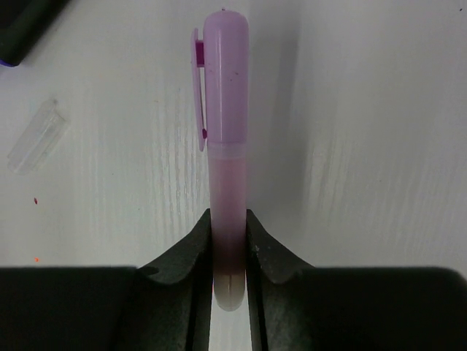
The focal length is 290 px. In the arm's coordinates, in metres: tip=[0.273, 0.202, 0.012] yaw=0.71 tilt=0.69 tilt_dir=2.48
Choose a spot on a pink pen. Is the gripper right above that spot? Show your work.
Pink pen: pixel (221, 53)
Spot straight below the gripper: (229, 213)
Offset right in the image ≈ 0.008 m, after correcting for the viewing angle (in raw pixels, the point is left of the landing spot)
Offset up in the image ≈ 0.069 m
Image right, in the arm's axes = (cos(yaw), sin(yaw)) = (cos(0.71), sin(0.71)) = (0.758, 0.652)
Image up, in the arm's axes = (-sin(yaw), cos(yaw)) = (-0.652, 0.758)
Move = offset right × image right + offset up × image up = 0.008 × (0.758, 0.652) + 0.069 × (-0.652, 0.758) = (-0.039, 0.058) m
New position = tip + move = (0.273, 0.202) + (-0.039, 0.058) = (0.234, 0.260) m
Distance to move = √((-0.039)² + 0.058²) = 0.070 m
Lined up (within 0.02 m)? 0.070 ≥ 0.02, so no
